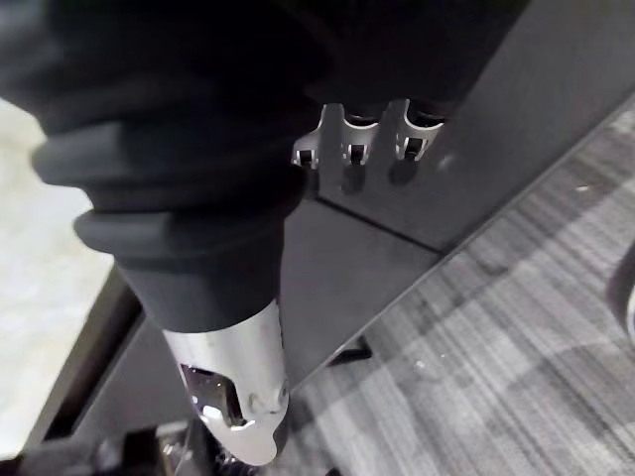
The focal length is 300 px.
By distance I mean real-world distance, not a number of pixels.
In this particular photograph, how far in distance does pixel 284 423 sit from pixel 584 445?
2.307 ft

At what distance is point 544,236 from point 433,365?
367 millimetres

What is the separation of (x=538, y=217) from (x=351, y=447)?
2.387 feet

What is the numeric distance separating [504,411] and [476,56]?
74.0cm

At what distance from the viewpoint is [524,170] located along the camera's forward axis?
371 mm

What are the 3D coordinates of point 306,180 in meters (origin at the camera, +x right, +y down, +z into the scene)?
(-0.001, -0.014, 0.064)

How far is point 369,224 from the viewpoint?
311 millimetres

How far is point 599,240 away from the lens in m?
0.55

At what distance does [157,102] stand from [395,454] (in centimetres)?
89.9

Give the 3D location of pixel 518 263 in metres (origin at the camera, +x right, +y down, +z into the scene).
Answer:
(0.436, 0.031, 0.630)

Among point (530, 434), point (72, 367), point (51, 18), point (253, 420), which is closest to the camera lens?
point (51, 18)

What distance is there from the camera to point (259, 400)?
75 millimetres

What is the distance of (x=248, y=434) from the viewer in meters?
0.08

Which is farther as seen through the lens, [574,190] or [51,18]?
[574,190]

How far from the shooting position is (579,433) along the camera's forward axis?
1.691ft

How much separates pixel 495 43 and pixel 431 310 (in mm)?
749

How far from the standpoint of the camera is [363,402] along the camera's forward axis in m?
0.81

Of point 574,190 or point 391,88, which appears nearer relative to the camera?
point 391,88

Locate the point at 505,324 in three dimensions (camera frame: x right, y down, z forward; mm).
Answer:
(406, 158, 625)

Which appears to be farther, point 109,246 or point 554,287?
point 554,287

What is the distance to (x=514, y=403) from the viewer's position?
0.59 m

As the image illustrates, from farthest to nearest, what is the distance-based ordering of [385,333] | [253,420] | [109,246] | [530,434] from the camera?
[385,333] → [530,434] → [253,420] → [109,246]

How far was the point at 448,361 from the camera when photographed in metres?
0.69
